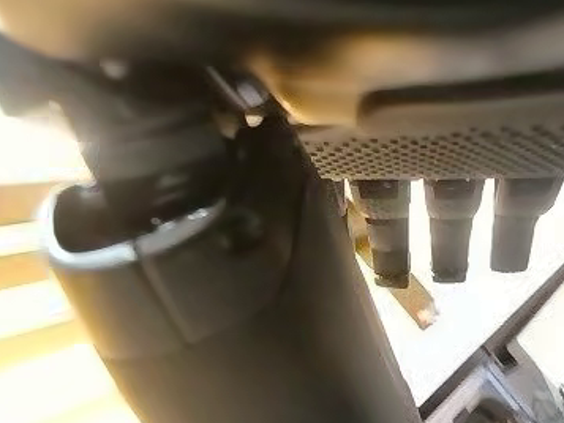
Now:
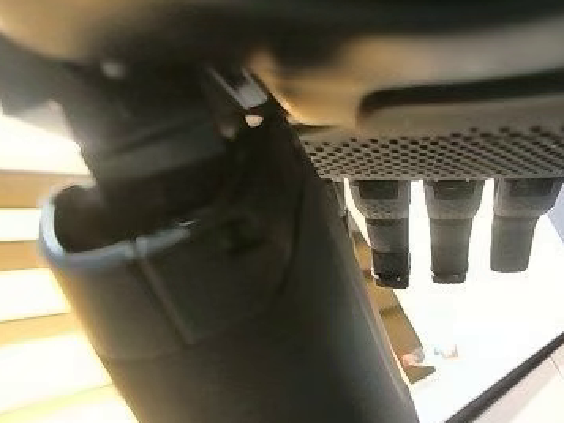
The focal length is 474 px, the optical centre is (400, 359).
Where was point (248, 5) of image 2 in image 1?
on the gripper
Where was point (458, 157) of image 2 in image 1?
on the gripper
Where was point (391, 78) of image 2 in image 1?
on the gripper
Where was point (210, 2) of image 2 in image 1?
on the gripper
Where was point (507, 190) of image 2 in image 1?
on the gripper
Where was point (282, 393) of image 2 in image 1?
on the gripper
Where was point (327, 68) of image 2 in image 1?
on the gripper
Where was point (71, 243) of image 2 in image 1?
on the gripper
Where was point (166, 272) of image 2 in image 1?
on the gripper
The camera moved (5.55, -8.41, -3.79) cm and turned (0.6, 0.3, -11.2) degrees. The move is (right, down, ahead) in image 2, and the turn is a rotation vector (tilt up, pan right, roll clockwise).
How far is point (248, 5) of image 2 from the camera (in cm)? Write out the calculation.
In image 1: it moves with the camera, so can't triangulate
Depth ≈ 4.0 cm
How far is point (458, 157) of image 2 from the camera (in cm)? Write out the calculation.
In image 1: it moves with the camera, so can't triangulate
Depth ≈ 8.1 cm
